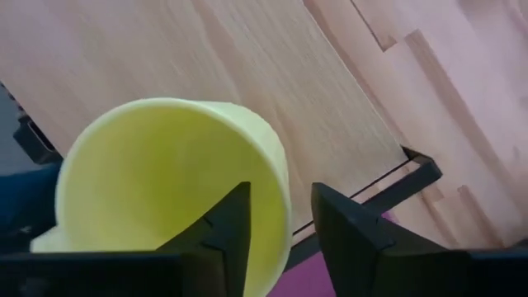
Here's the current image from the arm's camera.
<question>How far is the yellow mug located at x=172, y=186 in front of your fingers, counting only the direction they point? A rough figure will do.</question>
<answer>about 3 cm</answer>
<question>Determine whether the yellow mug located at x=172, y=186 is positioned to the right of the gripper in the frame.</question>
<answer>no</answer>
